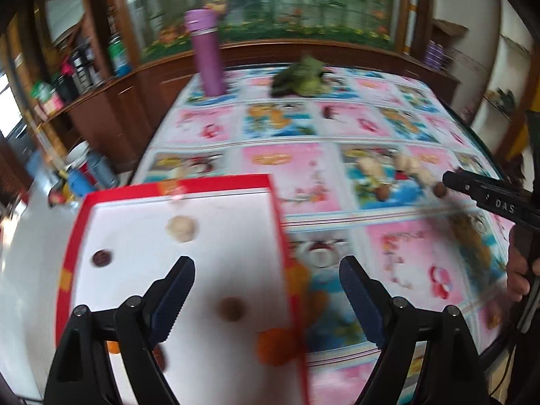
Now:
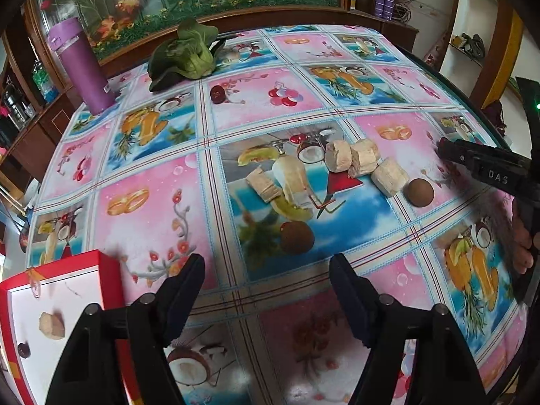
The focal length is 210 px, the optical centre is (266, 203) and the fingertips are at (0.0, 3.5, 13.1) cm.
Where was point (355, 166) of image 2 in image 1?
[409, 168]
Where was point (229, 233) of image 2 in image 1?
[346, 186]
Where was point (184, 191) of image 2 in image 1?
[316, 161]
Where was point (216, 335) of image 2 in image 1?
[341, 234]
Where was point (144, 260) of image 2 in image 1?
[292, 192]
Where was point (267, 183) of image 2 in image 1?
[364, 168]
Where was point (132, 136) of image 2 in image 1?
[262, 121]
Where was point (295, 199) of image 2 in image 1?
[378, 178]
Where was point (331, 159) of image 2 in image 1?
[397, 163]
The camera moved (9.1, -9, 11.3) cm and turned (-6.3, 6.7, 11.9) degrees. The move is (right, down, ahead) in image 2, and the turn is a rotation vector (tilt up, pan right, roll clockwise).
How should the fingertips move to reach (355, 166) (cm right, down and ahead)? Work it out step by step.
Same point in image 1: (409, 168)
Lens distortion: too large to triangulate
Estimated depth ≈ 15.3 cm
Right of the camera ≈ 7.0 cm
Down from the camera ≈ -2.9 cm
Offset = (right, down, depth) - fingertips = (7.0, -2.9, 15.3) - (0.0, 3.5, 13.1) = (7.0, -6.4, 2.2) cm
Is that point where the fingertips would close? no
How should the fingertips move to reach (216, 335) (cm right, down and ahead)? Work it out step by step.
Same point in image 1: (341, 234)
Lens distortion: too large to triangulate
Estimated depth ≈ 11.3 cm
Right of the camera ≈ -3.2 cm
Down from the camera ≈ 8.5 cm
Offset = (right, down, depth) - fingertips = (-3.2, 8.5, 11.3) - (0.0, 3.5, 13.1) = (-3.2, 5.0, -1.8) cm
Is that point where the fingertips would close? no
